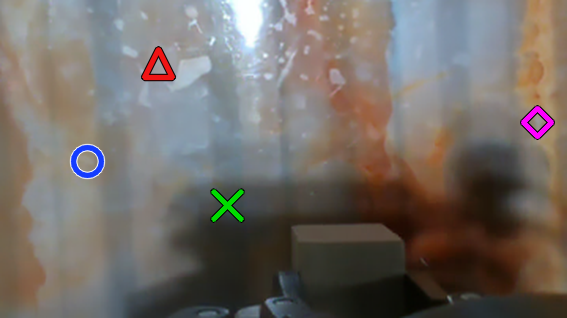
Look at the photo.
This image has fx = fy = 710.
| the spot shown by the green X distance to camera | 0.283 meters |
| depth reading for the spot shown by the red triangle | 0.275 meters |
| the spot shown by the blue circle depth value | 0.276 meters |
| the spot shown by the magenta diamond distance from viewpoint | 0.291 meters |
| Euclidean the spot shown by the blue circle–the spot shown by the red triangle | 0.047 meters |
